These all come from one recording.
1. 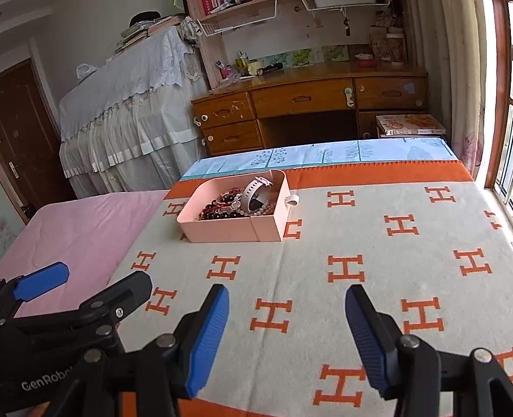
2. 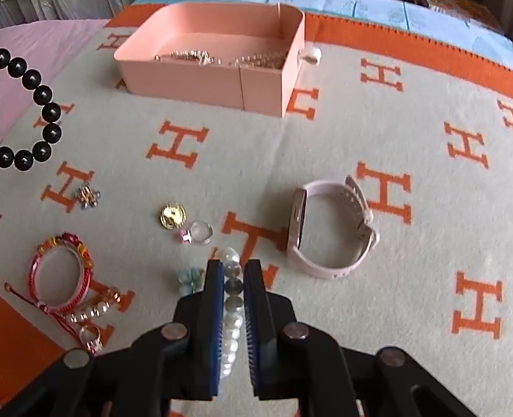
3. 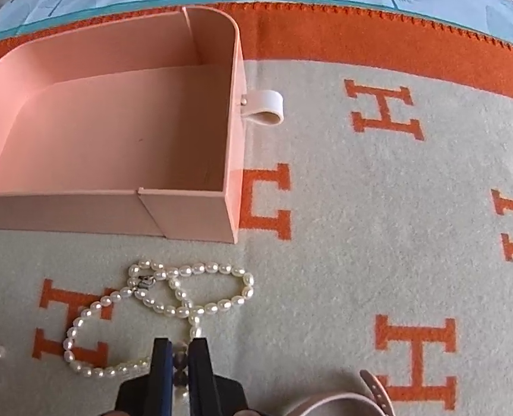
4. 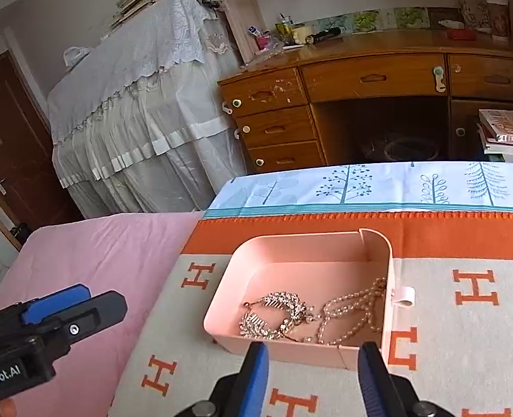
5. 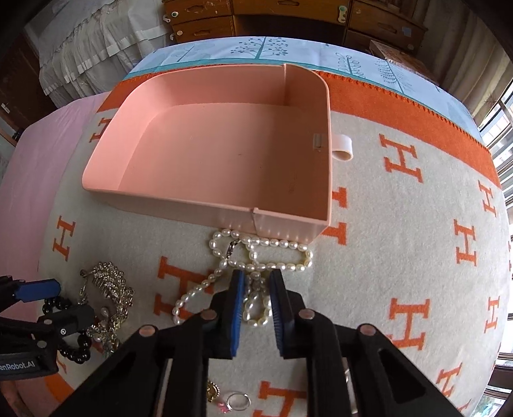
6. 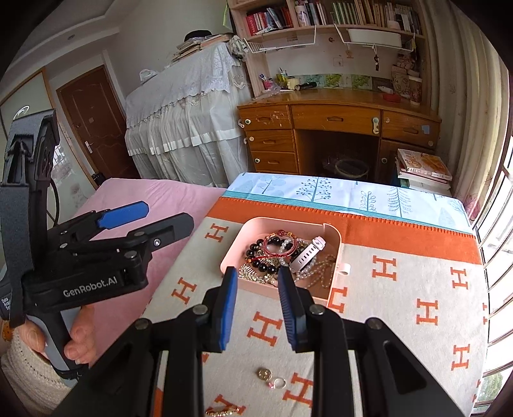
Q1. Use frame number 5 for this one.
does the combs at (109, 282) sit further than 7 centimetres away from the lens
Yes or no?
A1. Yes

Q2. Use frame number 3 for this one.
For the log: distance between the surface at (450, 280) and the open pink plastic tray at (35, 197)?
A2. Approximately 20.5 centimetres

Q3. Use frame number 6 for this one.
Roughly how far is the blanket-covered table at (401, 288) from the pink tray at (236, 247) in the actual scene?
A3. Approximately 29.3 centimetres

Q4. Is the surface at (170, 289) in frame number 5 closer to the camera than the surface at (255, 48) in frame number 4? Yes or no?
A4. Yes

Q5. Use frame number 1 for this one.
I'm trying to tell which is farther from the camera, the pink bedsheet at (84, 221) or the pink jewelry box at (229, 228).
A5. The pink bedsheet

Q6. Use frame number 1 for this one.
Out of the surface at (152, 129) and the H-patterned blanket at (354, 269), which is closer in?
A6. The H-patterned blanket at (354, 269)

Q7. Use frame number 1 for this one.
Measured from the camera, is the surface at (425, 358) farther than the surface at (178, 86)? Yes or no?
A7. No

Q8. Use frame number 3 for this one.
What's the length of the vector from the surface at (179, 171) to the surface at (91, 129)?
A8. Approximately 7.3 centimetres

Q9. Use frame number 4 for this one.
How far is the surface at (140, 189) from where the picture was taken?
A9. Approximately 158.5 centimetres

